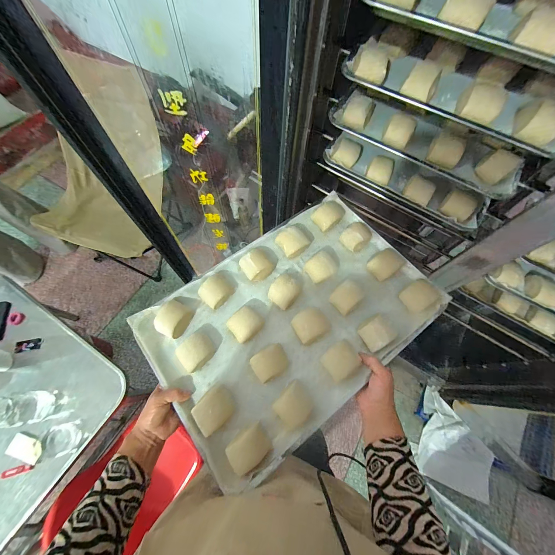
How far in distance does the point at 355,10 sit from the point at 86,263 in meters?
1.754

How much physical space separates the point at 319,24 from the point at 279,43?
0.066 meters

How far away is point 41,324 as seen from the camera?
0.888m

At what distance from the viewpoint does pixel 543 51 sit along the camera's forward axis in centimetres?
30.7

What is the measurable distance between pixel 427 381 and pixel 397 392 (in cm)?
17.0

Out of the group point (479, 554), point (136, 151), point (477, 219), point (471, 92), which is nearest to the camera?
point (471, 92)

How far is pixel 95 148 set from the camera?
22.31 inches

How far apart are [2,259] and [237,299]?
5.154 feet

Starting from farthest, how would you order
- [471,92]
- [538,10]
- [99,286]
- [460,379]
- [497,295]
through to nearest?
[99,286]
[460,379]
[497,295]
[471,92]
[538,10]

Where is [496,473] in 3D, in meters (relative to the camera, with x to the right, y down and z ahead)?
(1.083, 0.966, 1.217)

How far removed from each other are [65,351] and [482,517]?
1.921 metres

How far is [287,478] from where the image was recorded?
1.497ft

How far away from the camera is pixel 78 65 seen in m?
0.990

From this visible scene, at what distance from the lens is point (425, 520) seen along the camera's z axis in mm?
339

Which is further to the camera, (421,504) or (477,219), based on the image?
(477,219)

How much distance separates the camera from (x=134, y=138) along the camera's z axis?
1.275m

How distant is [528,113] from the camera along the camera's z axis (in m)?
0.395

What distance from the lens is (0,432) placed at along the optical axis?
29.99 inches

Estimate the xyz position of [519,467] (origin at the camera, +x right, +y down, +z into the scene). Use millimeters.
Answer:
(1025, 806, 1046)

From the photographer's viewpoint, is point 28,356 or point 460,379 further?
point 460,379

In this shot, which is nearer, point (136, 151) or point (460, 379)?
point (460, 379)

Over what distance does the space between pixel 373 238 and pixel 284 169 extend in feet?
0.920

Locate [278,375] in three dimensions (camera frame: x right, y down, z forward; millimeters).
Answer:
(1, 197, 497)
